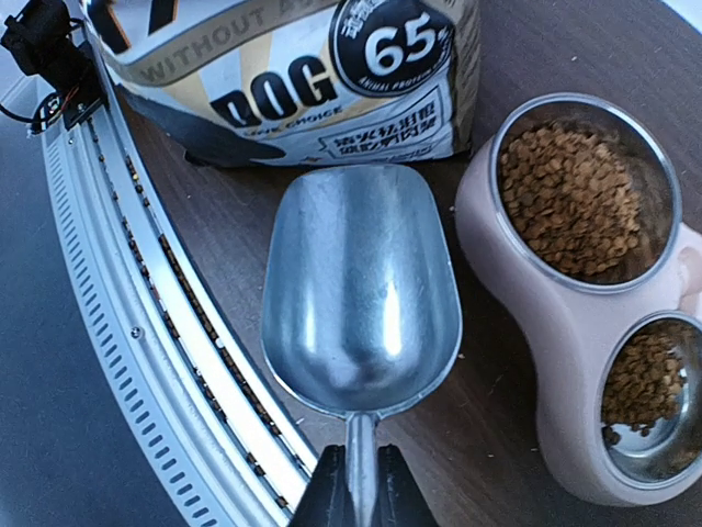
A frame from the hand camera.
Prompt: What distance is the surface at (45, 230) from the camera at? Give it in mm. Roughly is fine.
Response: 319

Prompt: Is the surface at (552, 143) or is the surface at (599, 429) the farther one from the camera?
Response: surface at (552, 143)

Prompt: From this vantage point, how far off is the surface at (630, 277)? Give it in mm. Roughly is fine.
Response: 191

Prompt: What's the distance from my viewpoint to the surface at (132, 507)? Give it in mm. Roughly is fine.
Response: 229

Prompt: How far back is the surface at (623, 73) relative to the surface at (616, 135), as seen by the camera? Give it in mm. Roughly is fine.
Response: 78

